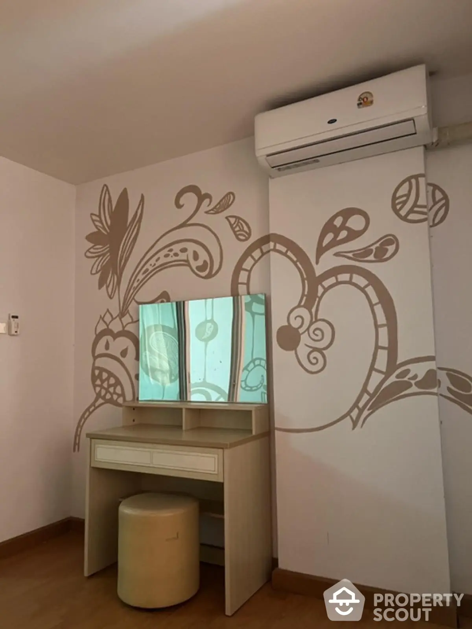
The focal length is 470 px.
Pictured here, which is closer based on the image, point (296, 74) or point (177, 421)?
point (296, 74)

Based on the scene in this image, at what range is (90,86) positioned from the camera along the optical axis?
7.44 ft

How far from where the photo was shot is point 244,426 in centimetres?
266

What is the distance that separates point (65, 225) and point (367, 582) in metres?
2.93

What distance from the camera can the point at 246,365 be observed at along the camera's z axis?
2664 mm

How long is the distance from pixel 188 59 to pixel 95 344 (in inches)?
78.5

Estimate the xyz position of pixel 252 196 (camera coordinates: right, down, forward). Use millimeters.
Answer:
(99, -699, 2781)

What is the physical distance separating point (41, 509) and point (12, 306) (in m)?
1.33

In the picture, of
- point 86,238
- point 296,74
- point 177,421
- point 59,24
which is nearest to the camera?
point 59,24

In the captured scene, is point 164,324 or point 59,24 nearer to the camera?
point 59,24

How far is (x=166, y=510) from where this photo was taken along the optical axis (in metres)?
2.23

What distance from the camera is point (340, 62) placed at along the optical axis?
6.98ft

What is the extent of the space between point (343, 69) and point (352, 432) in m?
1.71

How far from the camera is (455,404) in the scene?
2.15 metres

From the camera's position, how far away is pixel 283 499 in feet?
7.94

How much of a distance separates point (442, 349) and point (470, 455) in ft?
1.59

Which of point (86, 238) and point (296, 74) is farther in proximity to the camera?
point (86, 238)

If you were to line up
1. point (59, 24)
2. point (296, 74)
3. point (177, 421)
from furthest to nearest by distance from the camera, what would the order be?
1. point (177, 421)
2. point (296, 74)
3. point (59, 24)

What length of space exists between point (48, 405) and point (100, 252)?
1.12 metres

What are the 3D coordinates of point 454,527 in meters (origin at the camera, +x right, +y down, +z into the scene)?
(0.98, 0.95, 2.10)

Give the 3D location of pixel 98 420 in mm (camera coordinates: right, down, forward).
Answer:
(-949, 730, 3238)

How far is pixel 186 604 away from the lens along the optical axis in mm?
2217

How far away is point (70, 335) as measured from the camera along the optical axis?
3.41m
